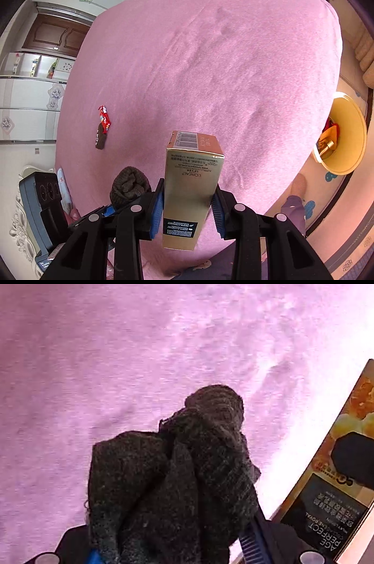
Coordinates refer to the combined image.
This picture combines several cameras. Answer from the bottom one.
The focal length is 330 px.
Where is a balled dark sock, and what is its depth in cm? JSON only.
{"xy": [173, 494], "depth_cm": 8.5}
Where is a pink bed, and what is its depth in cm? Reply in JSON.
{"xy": [17, 329], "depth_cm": 20.7}
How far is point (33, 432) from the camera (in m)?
0.211
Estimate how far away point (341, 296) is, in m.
0.335
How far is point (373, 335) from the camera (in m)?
0.375
